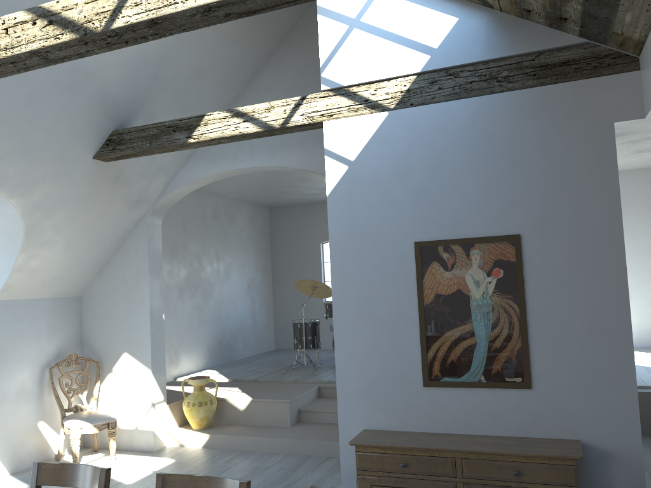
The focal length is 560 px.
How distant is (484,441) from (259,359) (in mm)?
6754

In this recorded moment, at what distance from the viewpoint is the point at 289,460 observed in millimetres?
5857

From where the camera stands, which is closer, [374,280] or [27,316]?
[374,280]

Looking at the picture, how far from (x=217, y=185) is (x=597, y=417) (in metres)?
6.69

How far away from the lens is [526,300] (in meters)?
3.84

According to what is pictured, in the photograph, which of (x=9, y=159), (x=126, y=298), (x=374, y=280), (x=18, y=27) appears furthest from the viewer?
(x=126, y=298)

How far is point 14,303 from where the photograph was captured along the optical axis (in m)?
6.03

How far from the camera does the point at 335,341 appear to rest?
170 inches

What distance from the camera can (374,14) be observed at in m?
4.33

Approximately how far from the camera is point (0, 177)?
15.5 feet

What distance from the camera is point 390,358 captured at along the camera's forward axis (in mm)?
4162

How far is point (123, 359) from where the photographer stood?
662 cm

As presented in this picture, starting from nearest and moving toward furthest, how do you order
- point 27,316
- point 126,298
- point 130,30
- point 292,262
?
point 130,30 → point 27,316 → point 126,298 → point 292,262

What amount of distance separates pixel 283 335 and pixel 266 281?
1.17 meters

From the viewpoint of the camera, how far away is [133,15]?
270 centimetres

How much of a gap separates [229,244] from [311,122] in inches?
237

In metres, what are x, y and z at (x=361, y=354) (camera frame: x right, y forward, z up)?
(0.27, 4.24, -0.83)

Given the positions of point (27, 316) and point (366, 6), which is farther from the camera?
point (27, 316)

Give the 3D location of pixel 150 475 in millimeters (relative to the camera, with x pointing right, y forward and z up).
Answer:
(-1732, 5596, -2300)

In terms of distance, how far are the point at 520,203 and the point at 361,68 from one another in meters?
1.58

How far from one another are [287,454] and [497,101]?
166 inches

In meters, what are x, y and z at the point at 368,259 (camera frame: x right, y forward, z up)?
(0.32, 4.26, -0.12)

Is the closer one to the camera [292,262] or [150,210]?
[150,210]
